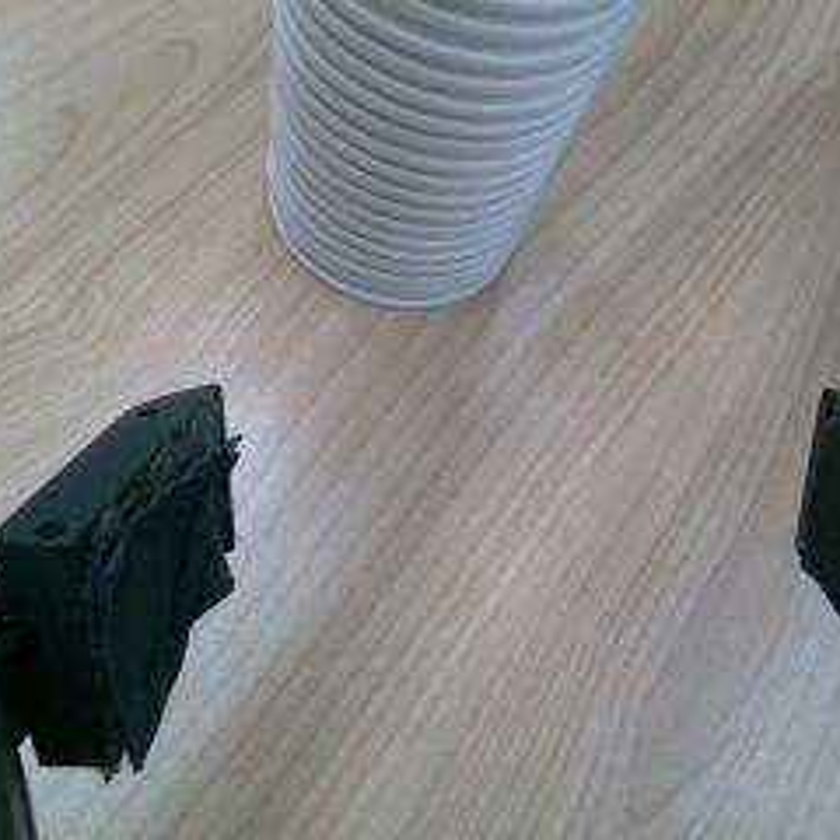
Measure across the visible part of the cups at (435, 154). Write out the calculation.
True size ≈ 7.2 cm
Endpoints: (267, 154), (561, 154)
Size in the image = 561 - 267 = 294 px
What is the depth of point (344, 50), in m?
0.141
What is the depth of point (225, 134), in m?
0.218
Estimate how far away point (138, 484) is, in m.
0.080
